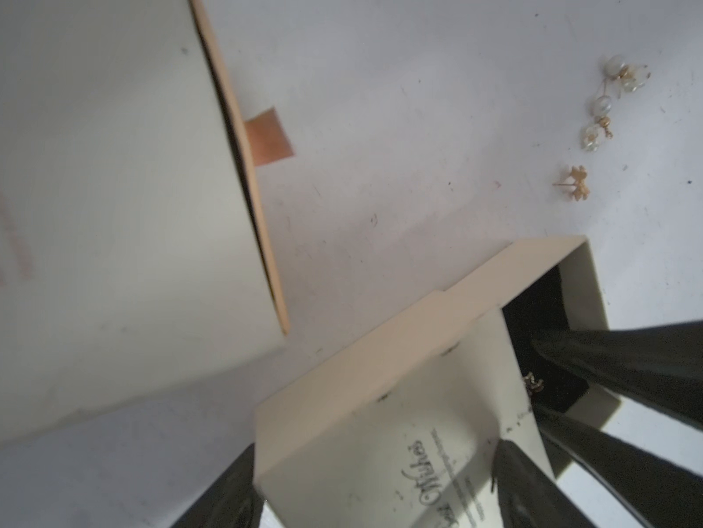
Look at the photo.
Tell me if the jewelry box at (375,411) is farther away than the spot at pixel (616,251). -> No
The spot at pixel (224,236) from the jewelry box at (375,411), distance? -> About 5.7 centimetres apart.
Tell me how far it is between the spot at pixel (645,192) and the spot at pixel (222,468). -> I get 24.4 centimetres.
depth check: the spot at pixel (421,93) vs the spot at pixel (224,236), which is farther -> The spot at pixel (421,93) is further away.
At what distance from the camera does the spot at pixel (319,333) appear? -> About 10.6 centimetres.
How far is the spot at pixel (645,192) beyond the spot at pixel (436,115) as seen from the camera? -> It's 5.1 centimetres deeper.
